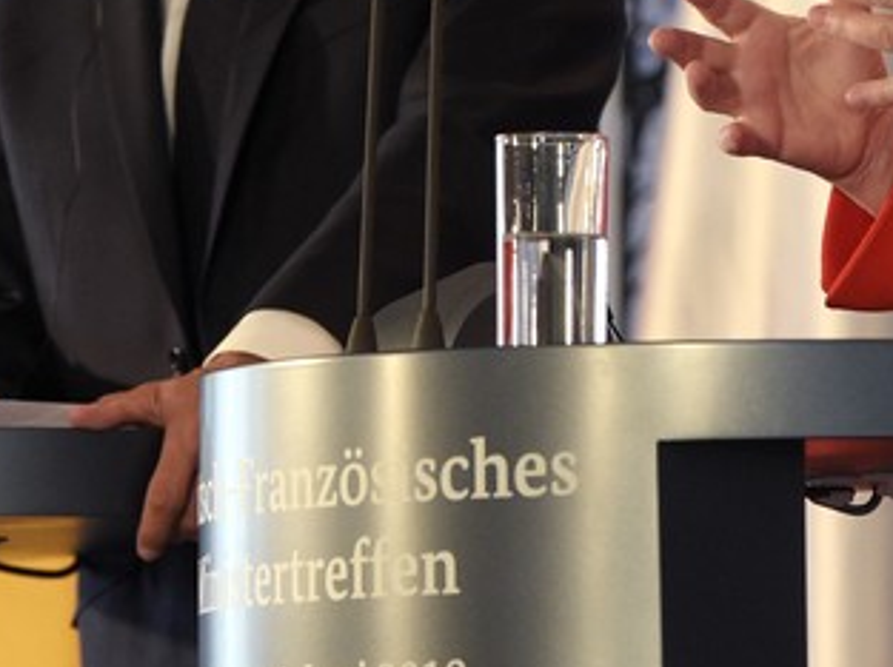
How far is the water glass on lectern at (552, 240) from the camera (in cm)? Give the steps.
Endpoints: (551, 132), (554, 347)
Actual size ≈ 12.1 cm
Size in pixels = √((554 − 551)² + (347 − 132)²) = 215 px
Focal length ≈ 6620 px
Depth = focal length × actual size ÷ size in pixels = 6620 × 12.1 ÷ 215 = 372.6 cm
